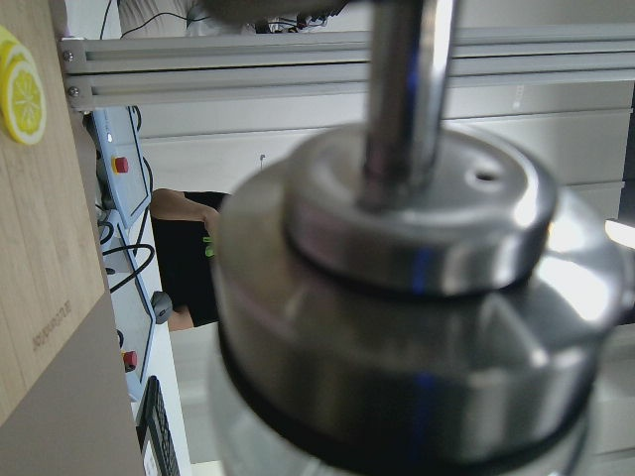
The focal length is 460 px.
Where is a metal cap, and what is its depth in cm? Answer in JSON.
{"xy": [468, 233], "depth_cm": 15.1}
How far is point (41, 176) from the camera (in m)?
0.357
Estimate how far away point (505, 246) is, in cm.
15.3
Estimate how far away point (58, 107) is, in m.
0.398
